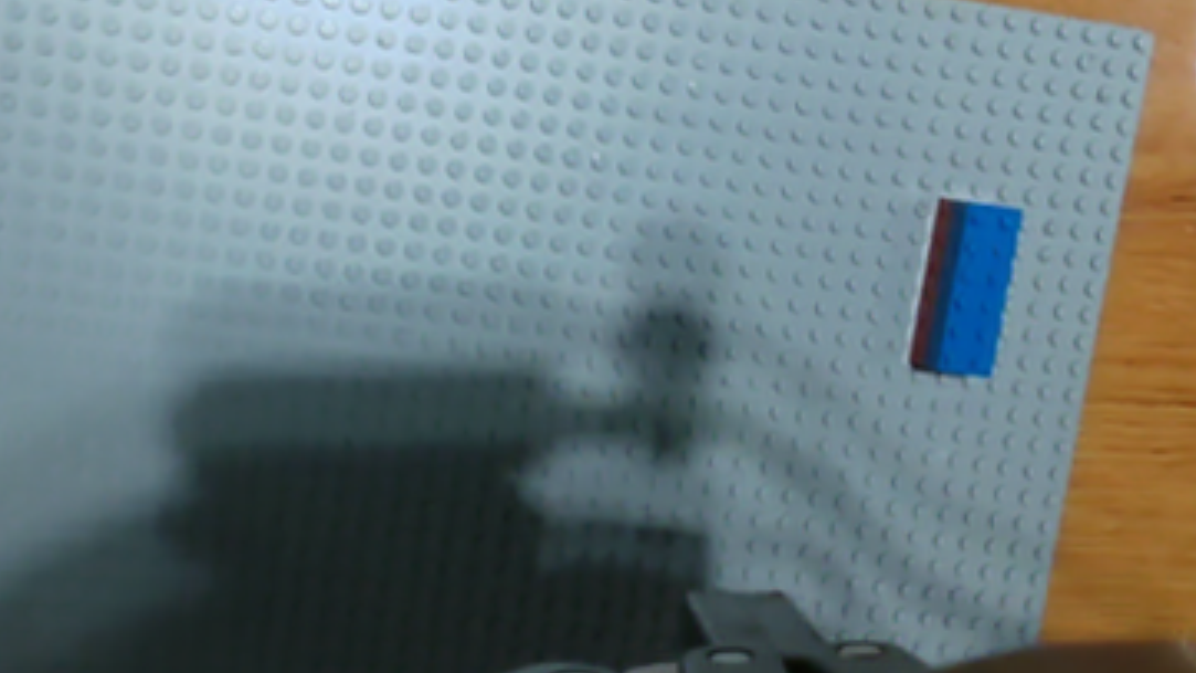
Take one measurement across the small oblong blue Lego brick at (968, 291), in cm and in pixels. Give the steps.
Actual span ≈ 4.6 cm
Opposite edges: (956, 372), (981, 208)
Span in pixels = √((981 − 956)² + (372 − 208)²) = 166 px
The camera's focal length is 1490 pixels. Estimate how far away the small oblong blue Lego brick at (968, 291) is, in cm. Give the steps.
Distance from the camera = focal length × actual span / span in pixels = 1490 × 4.6 / 166 = 41.3 cm
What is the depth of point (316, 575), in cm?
42.0
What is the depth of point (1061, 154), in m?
0.436
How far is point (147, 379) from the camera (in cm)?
40.8
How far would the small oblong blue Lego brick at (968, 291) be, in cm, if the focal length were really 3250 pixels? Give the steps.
Distance from the camera = focal length × actual span / span in pixels = 3250 × 4.6 / 166 = 90.1 cm
